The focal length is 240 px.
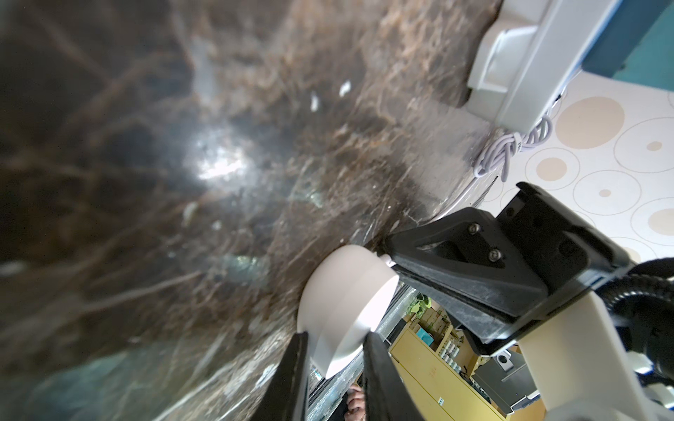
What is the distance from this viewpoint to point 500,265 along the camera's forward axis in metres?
0.132

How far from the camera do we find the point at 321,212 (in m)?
0.074

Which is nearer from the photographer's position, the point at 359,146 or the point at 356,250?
the point at 359,146

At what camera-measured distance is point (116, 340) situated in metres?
0.044

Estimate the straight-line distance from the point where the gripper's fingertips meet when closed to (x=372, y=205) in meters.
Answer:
0.055

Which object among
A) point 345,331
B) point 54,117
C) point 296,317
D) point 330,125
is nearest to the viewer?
point 54,117

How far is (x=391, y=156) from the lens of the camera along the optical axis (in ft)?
0.298

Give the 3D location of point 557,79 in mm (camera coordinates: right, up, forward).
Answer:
(85, 47, 90)

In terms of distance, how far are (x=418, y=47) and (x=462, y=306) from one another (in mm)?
125

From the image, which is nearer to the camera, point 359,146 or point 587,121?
point 359,146

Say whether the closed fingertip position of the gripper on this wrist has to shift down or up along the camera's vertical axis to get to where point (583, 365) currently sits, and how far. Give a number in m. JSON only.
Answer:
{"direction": "down", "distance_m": 0.019}

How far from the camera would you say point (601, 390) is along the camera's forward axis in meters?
0.102

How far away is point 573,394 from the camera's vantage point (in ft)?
0.364

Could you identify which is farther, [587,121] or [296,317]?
[587,121]

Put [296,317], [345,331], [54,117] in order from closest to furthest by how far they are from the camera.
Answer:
1. [54,117]
2. [345,331]
3. [296,317]

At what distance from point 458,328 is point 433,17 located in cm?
18.9

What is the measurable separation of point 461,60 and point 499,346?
0.541 ft

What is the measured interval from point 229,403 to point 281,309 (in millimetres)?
51

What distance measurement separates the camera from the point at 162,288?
46 mm

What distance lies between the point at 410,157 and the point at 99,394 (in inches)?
4.54

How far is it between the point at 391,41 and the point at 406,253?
0.098 m

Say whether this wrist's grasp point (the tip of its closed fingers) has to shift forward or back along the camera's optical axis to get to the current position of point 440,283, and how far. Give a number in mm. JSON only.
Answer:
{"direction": "forward", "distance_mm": 34}

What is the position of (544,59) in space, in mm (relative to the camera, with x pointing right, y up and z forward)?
(79, 53, 88)

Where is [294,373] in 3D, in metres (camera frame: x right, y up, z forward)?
(-0.012, -0.046, 0.071)

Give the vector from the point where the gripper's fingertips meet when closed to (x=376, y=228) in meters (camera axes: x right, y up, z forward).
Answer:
(0.022, 0.041, 0.027)

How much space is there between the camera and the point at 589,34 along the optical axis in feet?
0.256

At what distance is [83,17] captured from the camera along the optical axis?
0.023 meters
